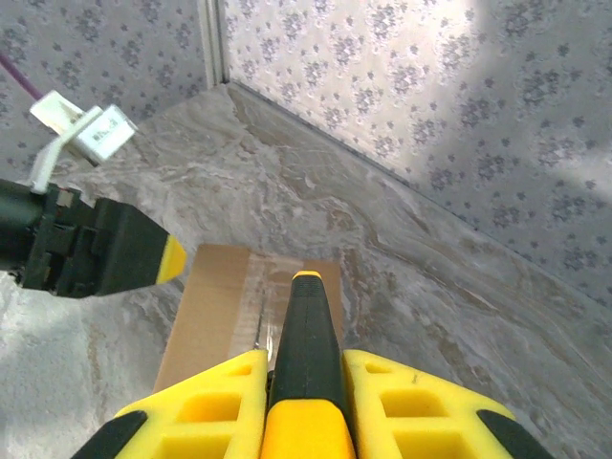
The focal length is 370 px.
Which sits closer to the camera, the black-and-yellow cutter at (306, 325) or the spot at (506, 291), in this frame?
The black-and-yellow cutter at (306, 325).
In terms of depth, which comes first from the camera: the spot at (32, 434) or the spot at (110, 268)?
The spot at (110, 268).
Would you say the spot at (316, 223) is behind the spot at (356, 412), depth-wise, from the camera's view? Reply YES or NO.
YES.
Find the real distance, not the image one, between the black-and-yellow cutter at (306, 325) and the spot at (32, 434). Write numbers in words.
Forty-four centimetres.
